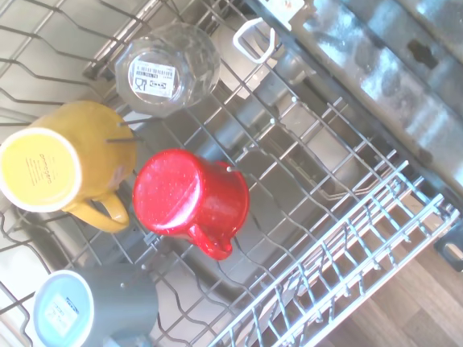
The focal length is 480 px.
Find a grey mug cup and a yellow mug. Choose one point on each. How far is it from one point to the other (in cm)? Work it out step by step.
Grey mug cup: at (89, 307), depth ≈ 43.0 cm
Yellow mug: at (52, 162), depth ≈ 42.6 cm
Difference in the image plane ≈ 13.3 cm
Depth difference = 43.0 - 42.6 = 0.4 cm
Straight-line distance = sqrt(difference in the image plane^2 + depth difference^2) = sqrt(13.3^2 + 0.4^2) = 13.3 cm
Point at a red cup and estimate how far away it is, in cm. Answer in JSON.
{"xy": [189, 199], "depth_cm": 42.2}
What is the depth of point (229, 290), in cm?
55.2
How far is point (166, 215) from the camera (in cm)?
42.4
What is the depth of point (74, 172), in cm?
42.6
